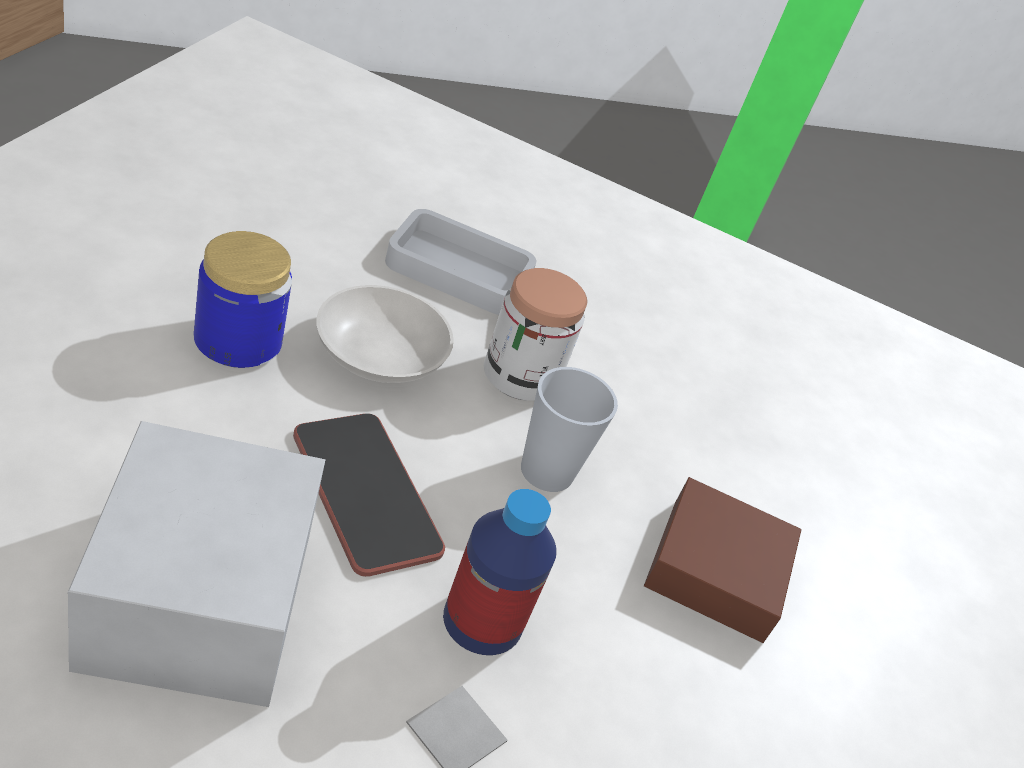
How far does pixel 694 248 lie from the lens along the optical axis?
1278mm

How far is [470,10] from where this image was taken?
330.7cm

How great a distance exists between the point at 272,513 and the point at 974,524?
0.67 metres

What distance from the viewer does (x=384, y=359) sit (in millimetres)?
998

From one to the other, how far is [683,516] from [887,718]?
0.22 metres

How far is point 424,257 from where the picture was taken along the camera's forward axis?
1.09 metres

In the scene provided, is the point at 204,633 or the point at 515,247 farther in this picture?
the point at 515,247

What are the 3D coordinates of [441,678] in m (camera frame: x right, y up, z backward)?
(-0.049, -0.206, -0.777)

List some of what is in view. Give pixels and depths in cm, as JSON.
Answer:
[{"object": "jar", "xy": [242, 299], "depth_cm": 89.4}, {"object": "cup", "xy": [562, 436], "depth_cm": 88.3}]

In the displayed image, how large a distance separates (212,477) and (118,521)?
6.9 cm

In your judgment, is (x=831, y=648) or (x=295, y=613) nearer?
(x=295, y=613)

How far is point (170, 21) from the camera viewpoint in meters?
3.13

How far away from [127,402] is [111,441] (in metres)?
0.04

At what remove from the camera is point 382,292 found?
3.386 feet

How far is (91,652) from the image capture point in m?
0.69

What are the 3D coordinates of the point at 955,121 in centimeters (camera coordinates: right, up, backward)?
(160.9, 95.3, -403.1)

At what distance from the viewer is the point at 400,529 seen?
33.65 inches

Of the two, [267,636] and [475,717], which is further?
[475,717]
